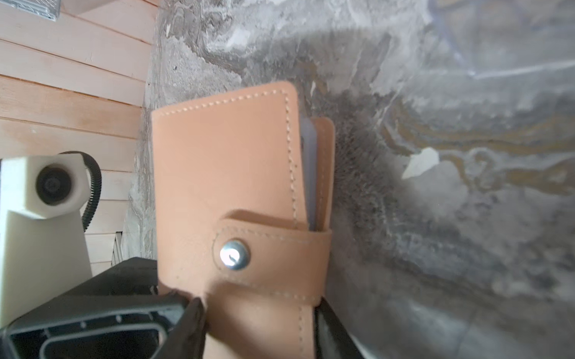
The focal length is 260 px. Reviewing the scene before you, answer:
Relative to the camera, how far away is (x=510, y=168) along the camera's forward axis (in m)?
0.08

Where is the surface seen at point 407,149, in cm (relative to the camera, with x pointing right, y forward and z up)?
(4.2, 9.7, 1.0)

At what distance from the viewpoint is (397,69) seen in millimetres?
100

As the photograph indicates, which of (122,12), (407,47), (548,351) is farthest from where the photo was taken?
(122,12)

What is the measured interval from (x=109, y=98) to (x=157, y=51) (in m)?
0.17

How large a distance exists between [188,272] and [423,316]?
0.268 ft

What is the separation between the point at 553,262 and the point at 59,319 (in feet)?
0.53

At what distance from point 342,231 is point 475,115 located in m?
0.06

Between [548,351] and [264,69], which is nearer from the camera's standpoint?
[548,351]

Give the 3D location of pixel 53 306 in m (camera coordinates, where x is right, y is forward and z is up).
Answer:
(-0.105, 0.106, -0.054)

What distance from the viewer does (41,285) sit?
0.12 meters

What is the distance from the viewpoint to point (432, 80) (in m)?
0.09

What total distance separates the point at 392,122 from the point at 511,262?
51 millimetres

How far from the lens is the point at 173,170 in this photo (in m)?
0.10

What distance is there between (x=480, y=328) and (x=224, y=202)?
0.268 feet

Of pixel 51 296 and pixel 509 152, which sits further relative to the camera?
pixel 51 296

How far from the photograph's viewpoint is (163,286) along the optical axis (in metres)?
0.10

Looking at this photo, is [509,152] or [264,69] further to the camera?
[264,69]

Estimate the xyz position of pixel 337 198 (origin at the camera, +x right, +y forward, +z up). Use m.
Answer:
(0.021, 0.117, -0.008)

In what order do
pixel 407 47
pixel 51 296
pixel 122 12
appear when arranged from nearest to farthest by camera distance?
pixel 407 47 < pixel 51 296 < pixel 122 12

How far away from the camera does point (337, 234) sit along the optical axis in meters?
0.12

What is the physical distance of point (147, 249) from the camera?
34.4 cm

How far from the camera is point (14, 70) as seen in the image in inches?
14.24
